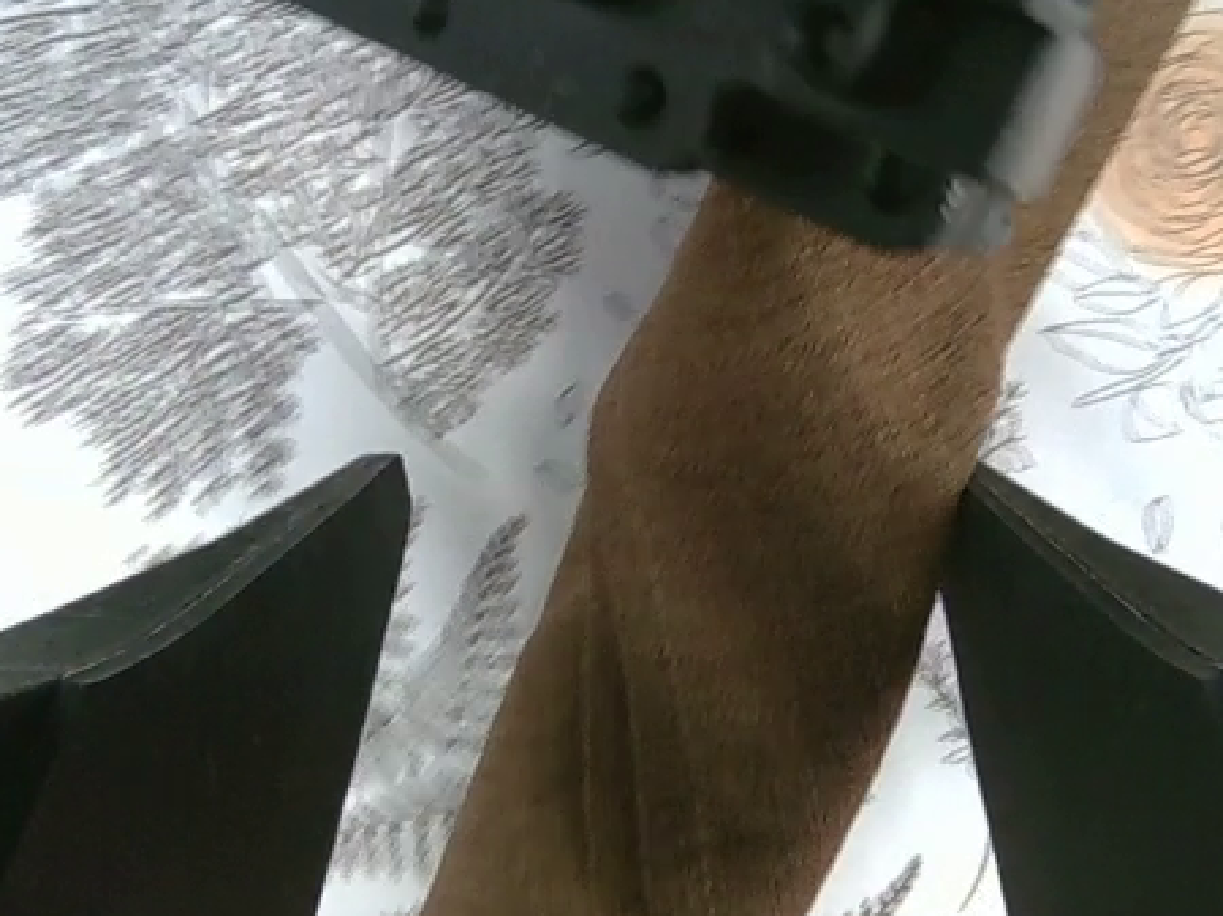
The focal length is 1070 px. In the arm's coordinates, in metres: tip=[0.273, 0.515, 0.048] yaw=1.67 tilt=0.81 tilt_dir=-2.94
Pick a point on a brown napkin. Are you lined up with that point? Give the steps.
Brown napkin: at (694, 724)
Where the gripper would land if lowered vertically: (665, 481)
Error right in the image ≈ 0.006 m
Error up in the image ≈ -0.032 m
Image right, in the arm's axes = (cos(yaw), sin(yaw)) = (cos(1.67), sin(1.67)) = (-0.099, 0.995)
Image up, in the arm's axes = (-sin(yaw), cos(yaw)) = (-0.995, -0.099)
Move = error right · image right + error up · image up = 0.006 · (-0.099, 0.995) + (-0.032) · (-0.995, -0.099) = (0.031, 0.009) m
Target = tip + move = (0.273, 0.515) + (0.031, 0.009) = (0.304, 0.524) m
Length of the move = √(0.031² + 0.009²) = 0.032 m
Lined up (within 0.02 m)? 0.032 ≥ 0.02, so no
